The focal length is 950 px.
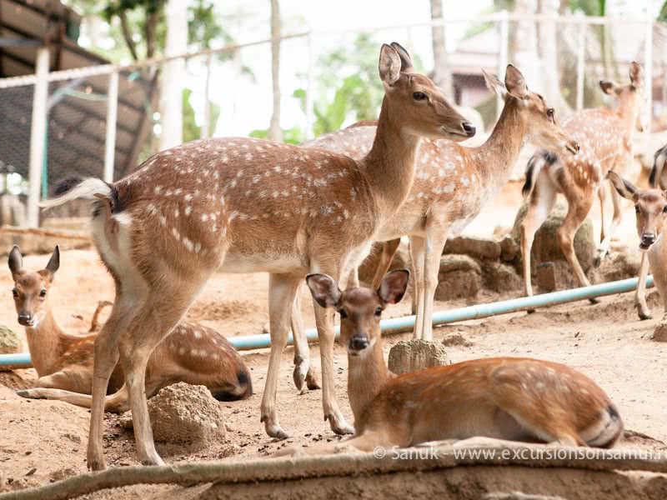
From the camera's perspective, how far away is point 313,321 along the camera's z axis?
10.2 metres

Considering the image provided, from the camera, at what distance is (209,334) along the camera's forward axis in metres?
7.24

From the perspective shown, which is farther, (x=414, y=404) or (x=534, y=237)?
(x=534, y=237)

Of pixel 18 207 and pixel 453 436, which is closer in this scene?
pixel 453 436

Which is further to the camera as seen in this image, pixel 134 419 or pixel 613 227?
pixel 613 227

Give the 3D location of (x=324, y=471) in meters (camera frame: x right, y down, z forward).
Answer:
(-0.04, 0.92, 3.96)

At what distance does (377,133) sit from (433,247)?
1.72 meters

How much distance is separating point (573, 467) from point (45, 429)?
3.50m

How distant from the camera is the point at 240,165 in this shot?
5649 millimetres

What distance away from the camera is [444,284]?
1074cm

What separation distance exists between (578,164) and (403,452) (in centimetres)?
683

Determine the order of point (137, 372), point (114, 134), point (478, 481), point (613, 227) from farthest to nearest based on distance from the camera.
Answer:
point (114, 134) → point (613, 227) → point (137, 372) → point (478, 481)

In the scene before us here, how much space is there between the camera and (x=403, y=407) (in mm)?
4523

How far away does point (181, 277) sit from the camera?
16.9ft

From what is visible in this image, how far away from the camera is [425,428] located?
14.3ft

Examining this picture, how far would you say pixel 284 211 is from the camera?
5.64 metres

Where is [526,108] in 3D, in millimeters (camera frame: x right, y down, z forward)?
(1766, -1293, 8700)

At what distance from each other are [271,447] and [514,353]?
2.79 meters

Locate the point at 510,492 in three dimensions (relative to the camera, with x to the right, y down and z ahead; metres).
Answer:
(0.69, 0.95, 3.70)

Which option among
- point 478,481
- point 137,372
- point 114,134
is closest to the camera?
point 478,481

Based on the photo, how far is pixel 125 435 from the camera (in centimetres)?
609

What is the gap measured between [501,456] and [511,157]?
16.9 ft

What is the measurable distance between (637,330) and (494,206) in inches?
296
